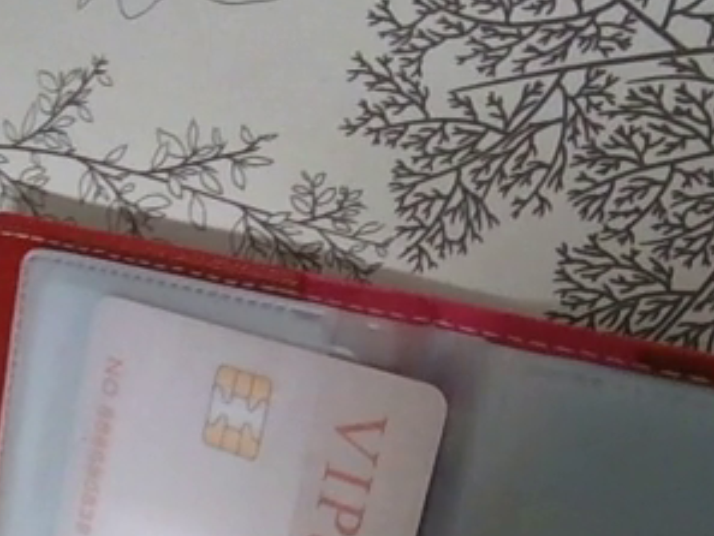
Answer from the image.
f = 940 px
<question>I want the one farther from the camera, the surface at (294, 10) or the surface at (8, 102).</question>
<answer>the surface at (8, 102)</answer>
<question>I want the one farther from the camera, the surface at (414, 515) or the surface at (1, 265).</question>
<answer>the surface at (1, 265)</answer>
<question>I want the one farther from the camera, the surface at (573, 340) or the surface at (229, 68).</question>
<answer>the surface at (229, 68)</answer>
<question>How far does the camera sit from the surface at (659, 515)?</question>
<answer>10.8 centimeters</answer>
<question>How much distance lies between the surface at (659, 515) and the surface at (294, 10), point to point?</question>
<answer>8.0 centimeters</answer>
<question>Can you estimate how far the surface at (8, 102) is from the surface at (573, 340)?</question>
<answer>9.9 centimeters</answer>
